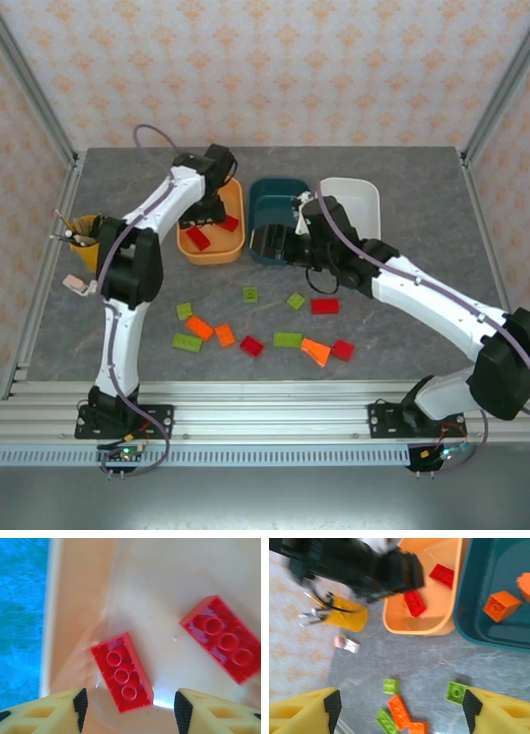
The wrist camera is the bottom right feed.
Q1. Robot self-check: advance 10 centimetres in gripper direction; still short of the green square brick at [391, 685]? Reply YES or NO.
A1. YES

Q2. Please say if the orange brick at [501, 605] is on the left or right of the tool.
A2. right

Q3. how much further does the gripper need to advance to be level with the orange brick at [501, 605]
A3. ~16.5 centimetres

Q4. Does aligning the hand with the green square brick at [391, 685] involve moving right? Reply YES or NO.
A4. NO

